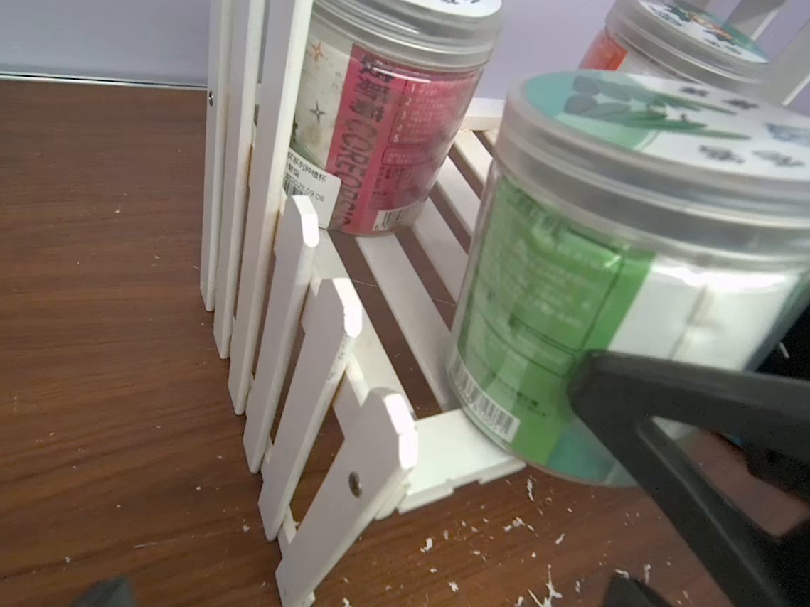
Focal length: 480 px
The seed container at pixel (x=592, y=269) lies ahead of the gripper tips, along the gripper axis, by 37 millimetres.
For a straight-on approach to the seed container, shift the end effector 53 millimetres right and 49 millimetres up.
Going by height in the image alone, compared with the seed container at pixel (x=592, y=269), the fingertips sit lower.
